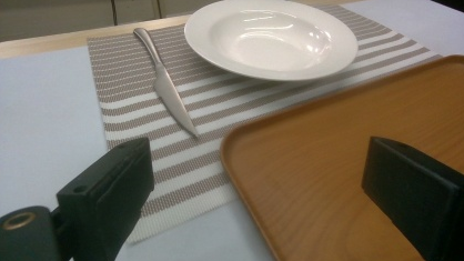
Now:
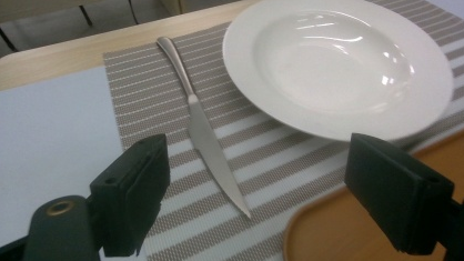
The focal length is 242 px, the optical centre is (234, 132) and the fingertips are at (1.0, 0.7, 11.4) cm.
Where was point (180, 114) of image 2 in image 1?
[148, 77]
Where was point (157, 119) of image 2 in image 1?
[129, 79]
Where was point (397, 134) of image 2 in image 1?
[321, 74]
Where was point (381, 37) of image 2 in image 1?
[305, 23]
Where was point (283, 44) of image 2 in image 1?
[234, 32]
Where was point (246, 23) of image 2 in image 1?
[204, 15]
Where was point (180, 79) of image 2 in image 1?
[151, 55]
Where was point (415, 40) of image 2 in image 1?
[329, 22]
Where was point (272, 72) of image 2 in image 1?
[226, 48]
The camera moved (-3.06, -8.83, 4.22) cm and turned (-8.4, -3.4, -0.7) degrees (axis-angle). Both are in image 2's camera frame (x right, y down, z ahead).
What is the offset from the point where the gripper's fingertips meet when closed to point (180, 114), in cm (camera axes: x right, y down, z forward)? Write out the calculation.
Same point in image 1: (148, 77)
Lens distortion: small
With the camera's turn undone = (148, 77) rotated by (8.4, 3.4, 0.7) degrees = (161, 39)
Shift in y = 39 - 114 = -75 px
Pixels from centre = 39 - 132 = -93 px
Depth = (focal length · move down - pixels from centre · move ahead) / shift = (242 · (-8.83) - (-93) · 4.22) / (-75) = (-2136.86 - (-392.46)) / (-75) = -1744.4 / (-75) = 23.3 cm
Right of the camera = (x - centre x) · depth / focal length = (180 - 234) · 23.3 / 242 = -5.2 cm
Down from the camera = (y - centre y) · depth / focal length = (114 - 132) · 23.3 / 242 = -1.7 cm
From the fingertips = (right, down, depth) - fingertips = (-5.2, -1.7, 23.3) - (1.0, 0.7, 11.4) = (-6.2, -2.4, 11.9) cm
Is that point where the fingertips would close? no
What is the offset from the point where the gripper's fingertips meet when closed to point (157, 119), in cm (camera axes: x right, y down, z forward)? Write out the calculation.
Same point in image 1: (129, 79)
Lens distortion: small
With the camera's turn undone = (129, 79) rotated by (8.4, 3.4, 0.7) degrees = (142, 41)
Shift in y = 41 - 119 = -78 px
Pixels from centre = 41 - 132 = -91 px
Depth = (focal length · move down - pixels from centre · move ahead) / shift = (242 · (-8.83) - (-91) · 4.22) / (-78) = (-2136.86 - (-384.02)) / (-78) = -1752.84 / (-78) = 22.5 cm
Right of the camera = (x - centre x) · depth / focal length = (157 - 234) · 22.5 / 242 = -7.2 cm
Down from the camera = (y - centre y) · depth / focal length = (119 - 132) · 22.5 / 242 = -1.2 cm
From the fingertips = (right, down, depth) - fingertips = (-7.2, -1.2, 22.5) - (1.0, 0.7, 11.4) = (-8.2, -1.9, 11.1) cm
Is that point where the fingertips would close? no
